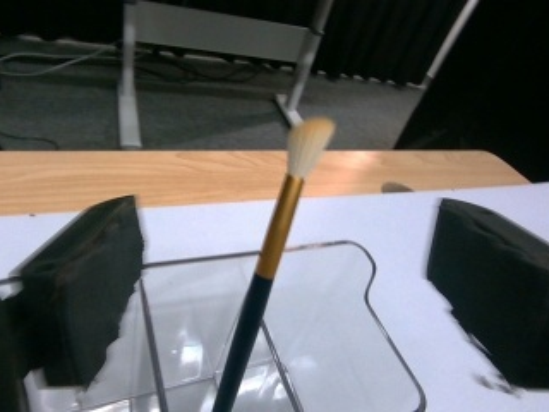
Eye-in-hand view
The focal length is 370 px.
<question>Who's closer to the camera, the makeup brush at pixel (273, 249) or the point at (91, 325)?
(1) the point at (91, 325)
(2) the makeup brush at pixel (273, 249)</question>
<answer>(1) the point at (91, 325)</answer>
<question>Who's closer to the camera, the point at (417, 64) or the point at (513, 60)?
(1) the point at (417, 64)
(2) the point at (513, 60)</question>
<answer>(2) the point at (513, 60)</answer>
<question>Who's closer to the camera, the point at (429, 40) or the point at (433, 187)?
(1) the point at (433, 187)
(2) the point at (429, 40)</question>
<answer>(1) the point at (433, 187)</answer>
